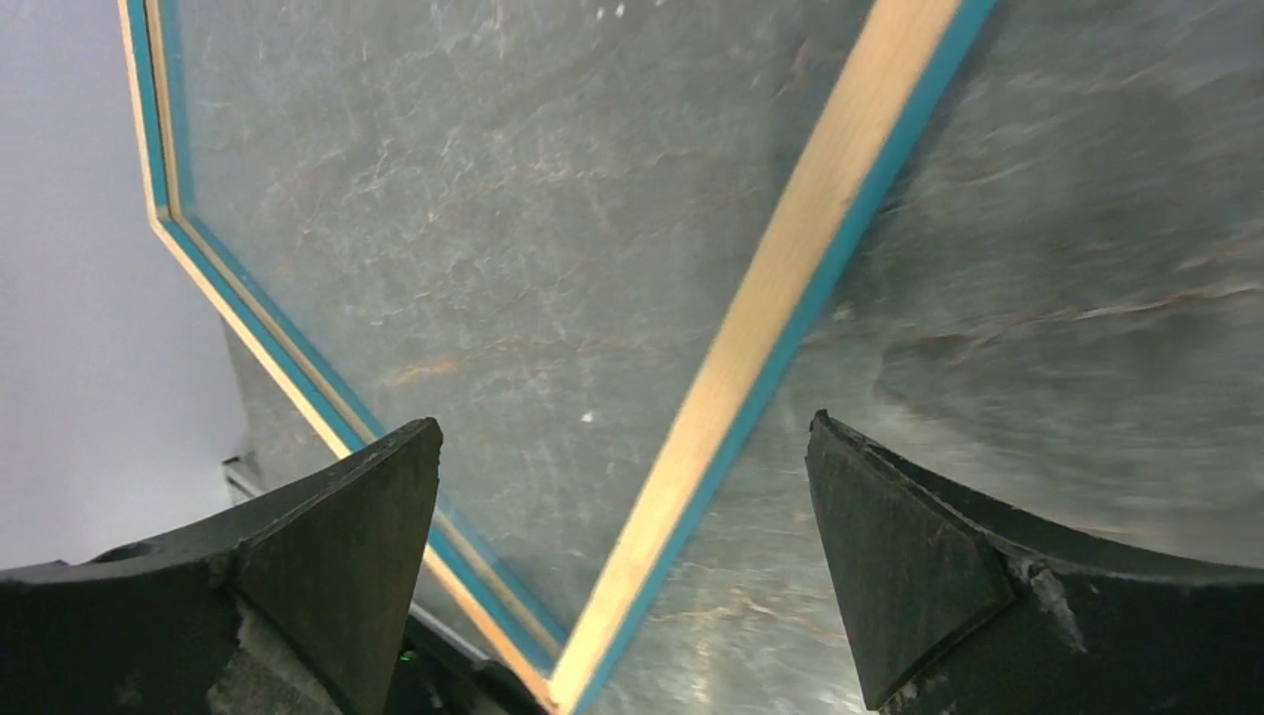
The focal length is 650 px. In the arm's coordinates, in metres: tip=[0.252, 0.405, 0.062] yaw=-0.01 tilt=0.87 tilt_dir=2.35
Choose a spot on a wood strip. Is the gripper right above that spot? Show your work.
Wood strip: at (828, 157)
Going straight down, the gripper lands at: (700, 393)
Error right in the picture ≈ 0.031 m
Error up in the picture ≈ 0.061 m
Picture right, in the arm's axes = (cos(yaw), sin(yaw)) = (cos(-0.01), sin(-0.01)) = (1.000, -0.010)
Picture up, in the arm's axes = (-sin(yaw), cos(yaw)) = (0.010, 1.000)
Move = error right * picture right + error up * picture up = 0.031 * (1.000, -0.010) + 0.061 * (0.010, 1.000) = (0.032, 0.061) m
New position = tip + move = (0.252, 0.405) + (0.032, 0.061) = (0.284, 0.466) m
Length of the move = sqrt(0.032^2 + 0.061^2) = 0.069 m
Lined up (within 0.02 m)? 0.069 >= 0.02, so no
